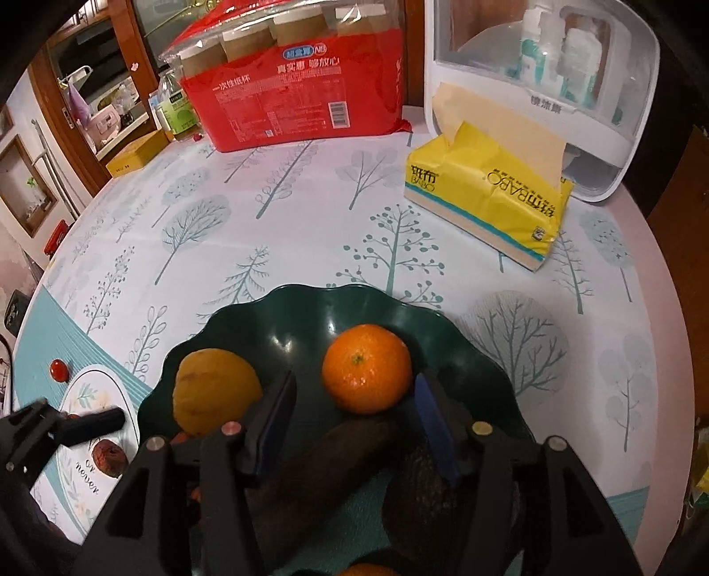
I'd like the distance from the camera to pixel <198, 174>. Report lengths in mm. 311 millimeters
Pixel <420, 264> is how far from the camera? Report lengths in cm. 19.4 centimeters
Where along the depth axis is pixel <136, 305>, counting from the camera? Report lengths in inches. 8.1 inches
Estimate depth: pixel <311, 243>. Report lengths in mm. 214 millimeters
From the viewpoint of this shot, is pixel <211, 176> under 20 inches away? Yes
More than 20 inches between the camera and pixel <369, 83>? No
